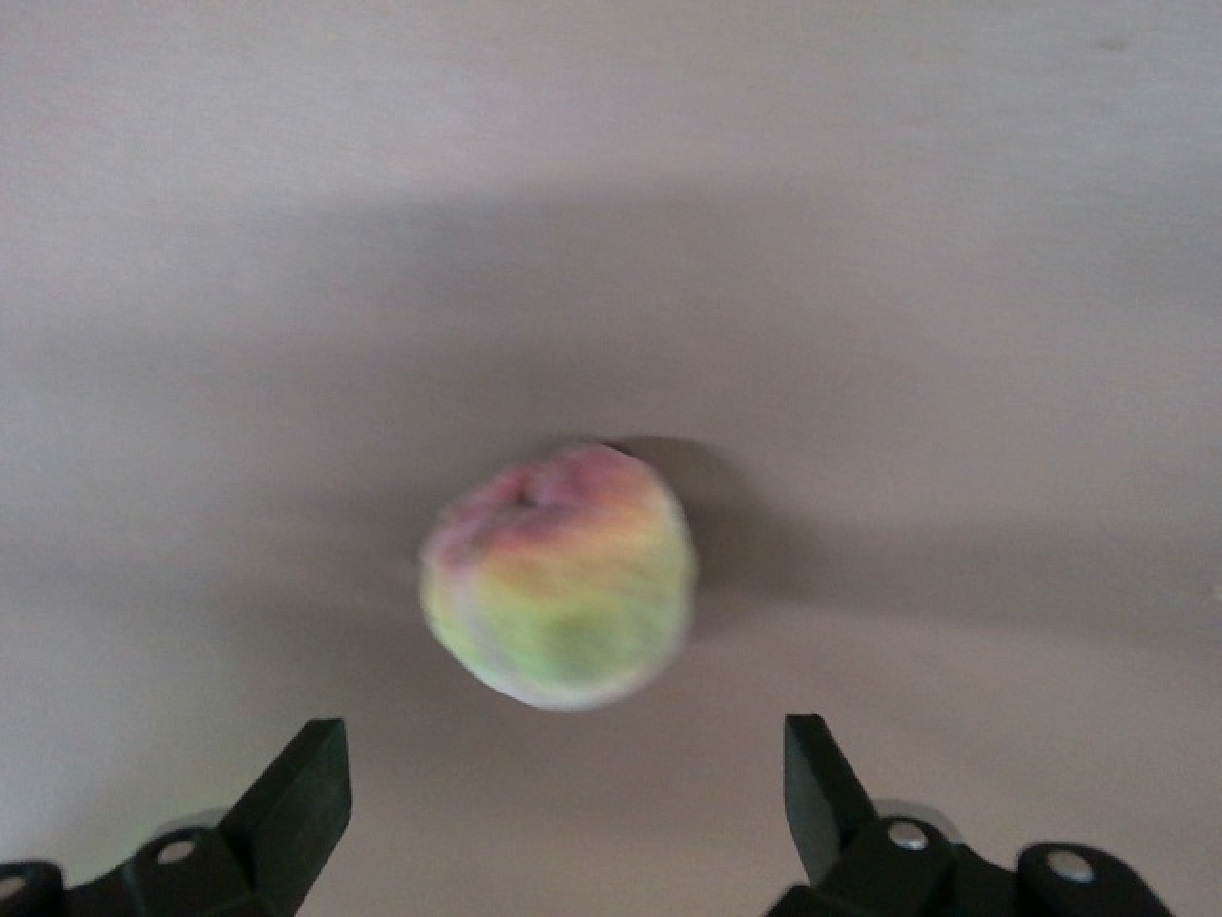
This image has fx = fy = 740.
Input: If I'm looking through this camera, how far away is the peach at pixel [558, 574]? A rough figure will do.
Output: 0.19 m
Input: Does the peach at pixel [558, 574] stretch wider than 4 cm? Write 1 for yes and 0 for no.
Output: 1
